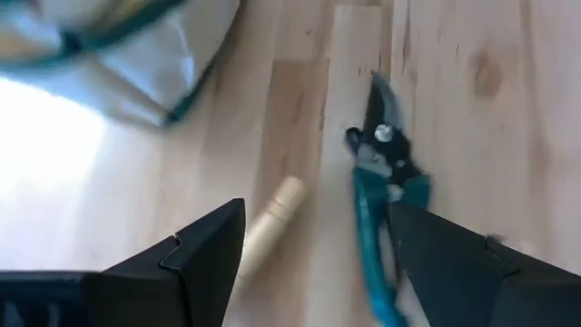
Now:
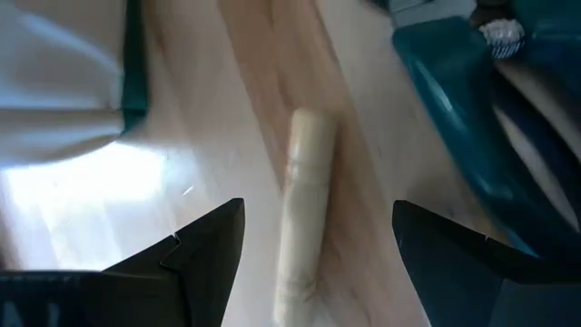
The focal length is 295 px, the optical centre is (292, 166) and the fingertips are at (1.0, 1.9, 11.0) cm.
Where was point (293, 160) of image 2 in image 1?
[276, 200]
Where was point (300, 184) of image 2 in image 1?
[275, 216]
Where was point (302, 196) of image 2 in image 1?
[273, 223]
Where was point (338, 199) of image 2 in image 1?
[289, 234]
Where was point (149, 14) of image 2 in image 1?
[218, 70]
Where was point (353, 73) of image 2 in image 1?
[327, 173]
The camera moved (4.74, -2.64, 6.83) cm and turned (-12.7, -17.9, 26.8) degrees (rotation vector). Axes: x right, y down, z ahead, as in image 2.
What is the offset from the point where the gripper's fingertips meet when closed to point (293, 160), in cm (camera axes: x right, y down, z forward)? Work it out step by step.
Same point in image 1: (276, 200)
Lens distortion: small
Without the rotation = (276, 200) rotated by (12.7, 17.9, -26.8) degrees = (369, 118)
Disparity in x = 369 - 293 = 76 px
Pixels from centre = 369 - 292 = 77 px
Depth = (focal length · move right - pixels from centre · move ahead) / disparity = (295 · 4.74 - 77 · 6.83) / 76 = (1398.3 - 525.91) / 76 = 872.39 / 76 = 11.5 cm
Right of the camera = (x - centre x) · depth / focal length = (293 - 292) · 11.5 / 295 = 0.0 cm
Down from the camera = (y - centre y) · depth / focal length = (160 - 166) · 11.5 / 295 = -0.2 cm
From the fingertips = (right, down, depth) - fingertips = (0.0, -0.2, 11.5) - (1.0, 1.9, 11.0) = (-1.0, -2.1, 0.5) cm
Between the fingers? no
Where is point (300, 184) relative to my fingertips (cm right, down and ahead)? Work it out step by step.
Same point in image 1: (275, 216)
Lens distortion: small
Without the rotation = (275, 216) rotated by (12.7, 17.9, -26.8) degrees = (375, 133)
Disparity in x = 375 - 300 = 75 px
Pixels from centre = 375 - 292 = 83 px
Depth = (focal length · move right - pixels from centre · move ahead) / disparity = (295 · 4.74 - 83 · 6.83) / 75 = (1398.3 - 566.89) / 75 = 831.41 / 75 = 11.1 cm
Right of the camera = (x - centre x) · depth / focal length = (300 - 292) · 11.1 / 295 = 0.3 cm
Down from the camera = (y - centre y) · depth / focal length = (184 - 166) · 11.1 / 295 = 0.7 cm
From the fingertips = (right, down, depth) - fingertips = (0.3, 0.7, 11.1) - (1.0, 1.9, 11.0) = (-0.7, -1.2, 0.1) cm
Between the fingers? maybe
